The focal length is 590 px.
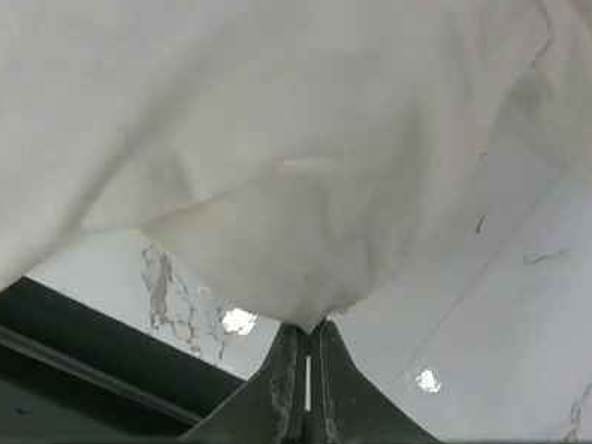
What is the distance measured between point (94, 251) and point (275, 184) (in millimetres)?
52

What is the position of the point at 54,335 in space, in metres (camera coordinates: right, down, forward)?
(-0.070, 0.033, 0.170)

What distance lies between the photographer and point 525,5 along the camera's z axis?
13.5 centimetres

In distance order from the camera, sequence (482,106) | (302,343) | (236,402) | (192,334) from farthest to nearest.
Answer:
(192,334), (482,106), (302,343), (236,402)

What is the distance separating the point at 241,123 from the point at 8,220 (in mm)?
65

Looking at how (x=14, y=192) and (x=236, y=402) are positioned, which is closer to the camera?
(x=236, y=402)

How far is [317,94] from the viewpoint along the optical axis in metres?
0.146

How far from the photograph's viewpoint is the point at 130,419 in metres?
0.179

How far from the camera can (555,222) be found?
0.522ft

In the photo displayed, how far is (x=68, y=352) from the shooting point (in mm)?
172

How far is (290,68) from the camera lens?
0.472ft

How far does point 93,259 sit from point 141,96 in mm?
46

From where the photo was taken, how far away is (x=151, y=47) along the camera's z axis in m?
0.142

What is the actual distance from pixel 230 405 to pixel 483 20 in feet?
0.341

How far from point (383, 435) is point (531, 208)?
103 mm

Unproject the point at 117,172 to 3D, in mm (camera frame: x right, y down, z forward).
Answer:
(-45, -12, 151)

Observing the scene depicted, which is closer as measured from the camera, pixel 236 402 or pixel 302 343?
pixel 236 402

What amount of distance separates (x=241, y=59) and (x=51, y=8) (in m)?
0.045

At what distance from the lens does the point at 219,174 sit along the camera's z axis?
0.509 feet

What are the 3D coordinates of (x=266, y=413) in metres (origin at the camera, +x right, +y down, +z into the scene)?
(-0.004, 0.029, 0.086)

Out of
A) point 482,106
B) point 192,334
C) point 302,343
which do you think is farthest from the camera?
point 192,334

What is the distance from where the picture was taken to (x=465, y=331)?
0.560 ft
